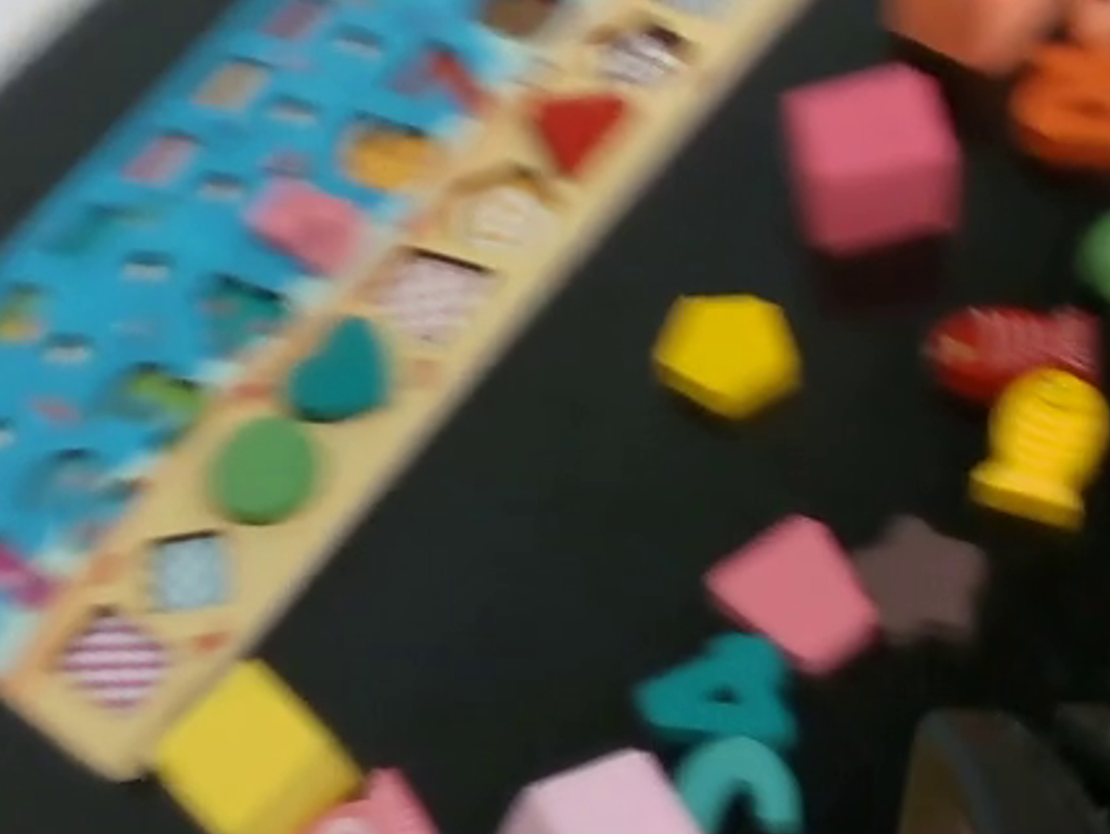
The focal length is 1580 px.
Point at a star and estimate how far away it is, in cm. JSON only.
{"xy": [928, 579], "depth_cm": 42.5}
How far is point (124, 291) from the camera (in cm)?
55.6
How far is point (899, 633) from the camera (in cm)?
42.0
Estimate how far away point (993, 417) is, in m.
0.448
